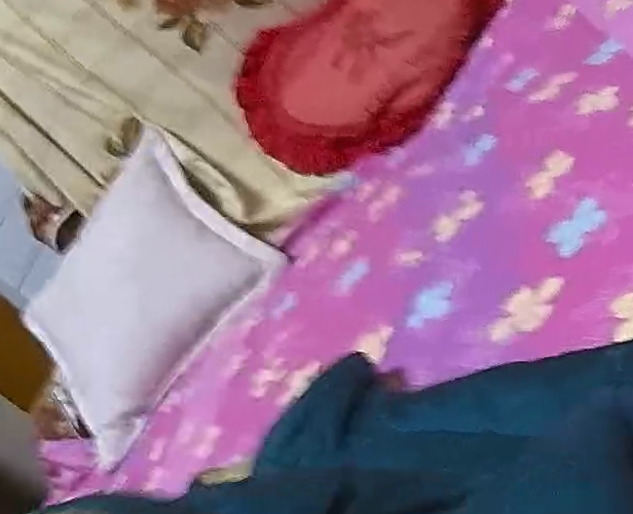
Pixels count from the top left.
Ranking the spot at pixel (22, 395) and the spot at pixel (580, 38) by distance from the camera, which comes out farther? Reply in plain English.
The spot at pixel (22, 395) is deeper.

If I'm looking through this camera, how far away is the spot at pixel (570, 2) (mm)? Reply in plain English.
585 millimetres, roughly.

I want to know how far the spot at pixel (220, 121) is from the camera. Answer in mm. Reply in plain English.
Maybe 1020 millimetres.

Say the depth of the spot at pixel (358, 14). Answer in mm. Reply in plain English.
901 millimetres from the camera.

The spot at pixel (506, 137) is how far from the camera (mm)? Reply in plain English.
It's about 473 millimetres away.

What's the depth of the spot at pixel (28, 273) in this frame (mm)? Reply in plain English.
I'd say 1366 millimetres.

